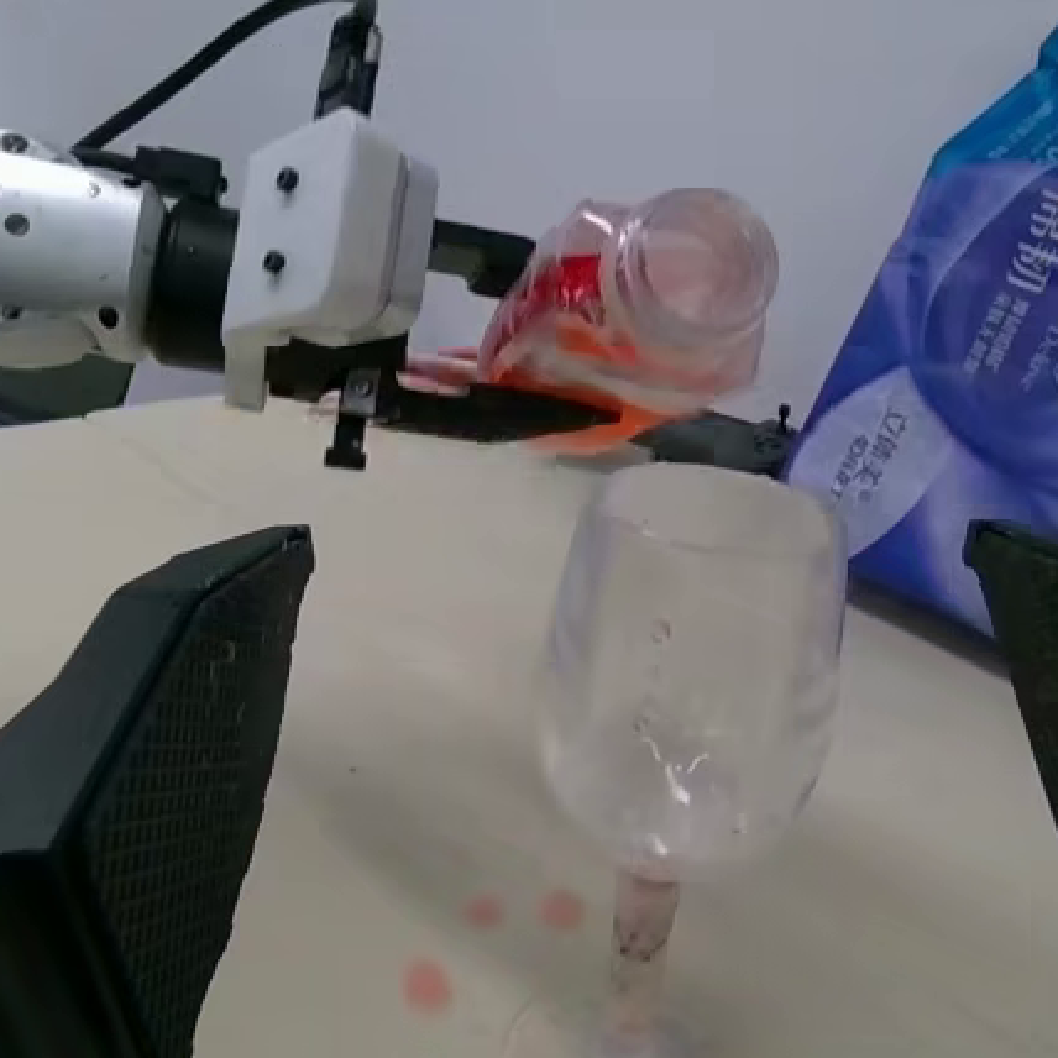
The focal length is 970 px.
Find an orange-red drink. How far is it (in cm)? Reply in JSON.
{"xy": [562, 349], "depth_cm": 26.0}
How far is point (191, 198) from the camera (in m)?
0.275
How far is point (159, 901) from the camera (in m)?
0.066
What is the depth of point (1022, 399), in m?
0.541
